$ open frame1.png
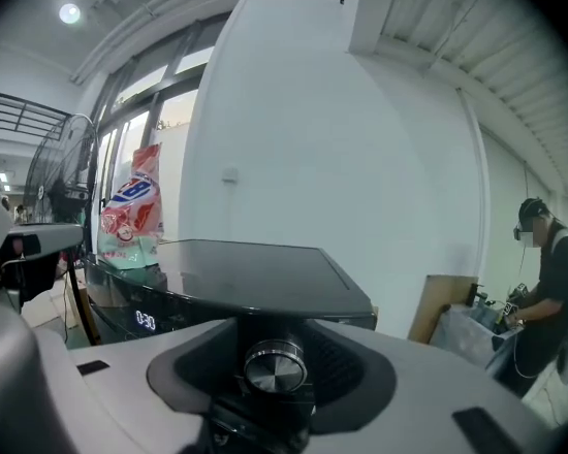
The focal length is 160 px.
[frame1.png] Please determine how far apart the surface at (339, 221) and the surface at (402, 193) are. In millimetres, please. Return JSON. {"result_mm": 464}
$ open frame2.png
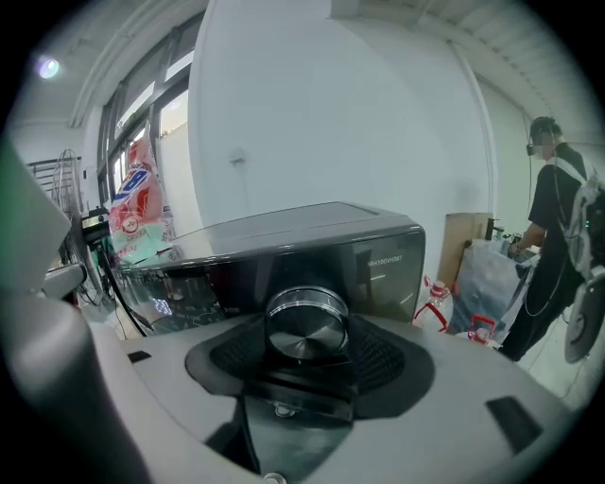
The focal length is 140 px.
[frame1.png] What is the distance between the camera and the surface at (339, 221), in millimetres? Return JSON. {"result_mm": 908}
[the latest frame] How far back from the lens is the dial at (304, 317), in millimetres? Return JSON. {"result_mm": 87}
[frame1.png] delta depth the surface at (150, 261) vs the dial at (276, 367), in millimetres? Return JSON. {"result_mm": 112}
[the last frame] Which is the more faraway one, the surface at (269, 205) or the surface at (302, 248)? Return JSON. {"result": "surface at (269, 205)"}
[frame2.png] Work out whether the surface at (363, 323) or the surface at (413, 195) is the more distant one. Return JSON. {"result": "surface at (413, 195)"}
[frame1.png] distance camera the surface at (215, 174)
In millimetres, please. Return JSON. {"result_mm": 959}
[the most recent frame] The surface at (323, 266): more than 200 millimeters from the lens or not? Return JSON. {"result": false}
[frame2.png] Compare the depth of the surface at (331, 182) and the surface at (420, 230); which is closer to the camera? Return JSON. {"result": "surface at (420, 230)"}
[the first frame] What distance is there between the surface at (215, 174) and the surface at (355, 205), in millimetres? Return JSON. {"result_mm": 899}
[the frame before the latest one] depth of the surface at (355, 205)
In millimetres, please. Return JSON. {"result_mm": 901}
